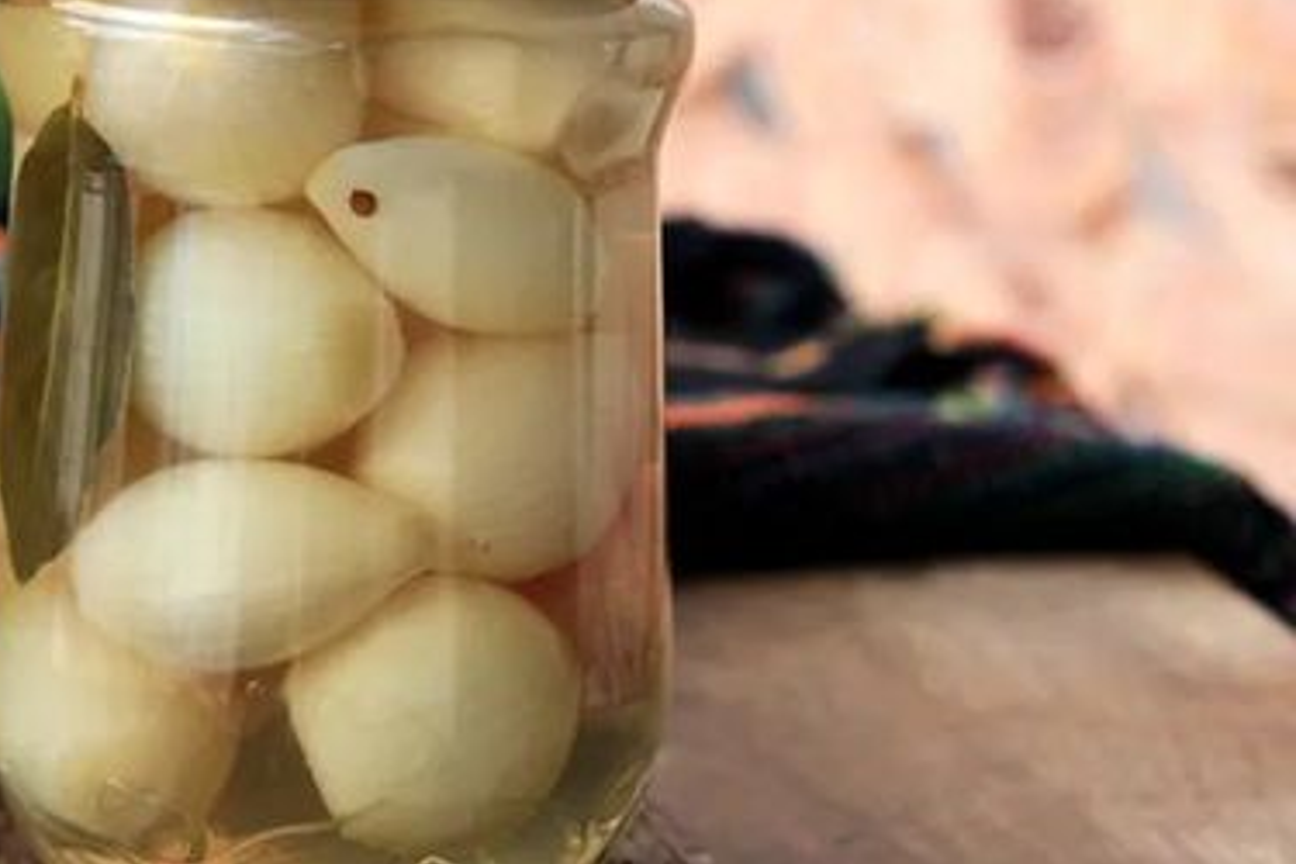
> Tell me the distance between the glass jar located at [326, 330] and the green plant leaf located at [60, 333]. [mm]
33
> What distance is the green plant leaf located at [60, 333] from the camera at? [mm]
538
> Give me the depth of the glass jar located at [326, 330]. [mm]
519
